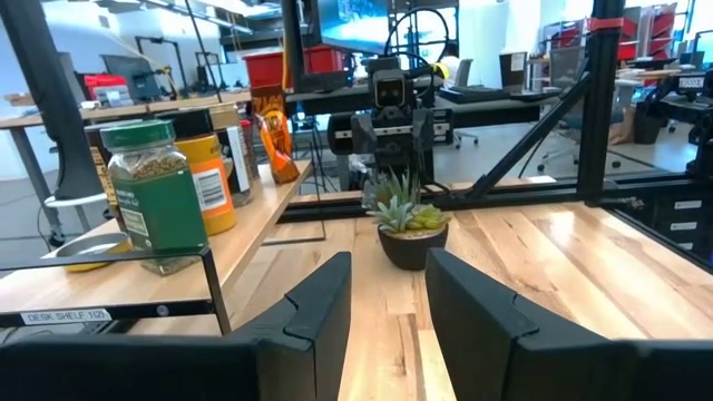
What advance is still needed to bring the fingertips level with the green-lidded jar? 13.7cm
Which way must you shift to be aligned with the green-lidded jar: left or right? left
